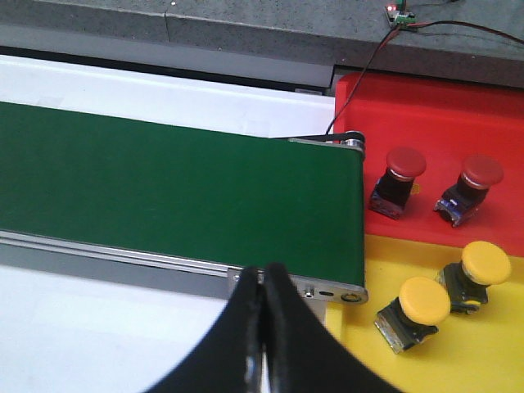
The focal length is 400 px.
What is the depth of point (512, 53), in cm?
47.3
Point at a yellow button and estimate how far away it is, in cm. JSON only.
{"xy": [424, 299], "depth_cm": 30.1}
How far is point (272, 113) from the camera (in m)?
0.543
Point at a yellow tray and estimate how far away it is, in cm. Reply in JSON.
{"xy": [476, 354], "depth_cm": 34.9}
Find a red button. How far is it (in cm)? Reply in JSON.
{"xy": [406, 161], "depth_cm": 38.6}
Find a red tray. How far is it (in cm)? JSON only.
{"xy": [452, 120], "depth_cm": 53.7}
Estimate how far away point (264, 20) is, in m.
0.505
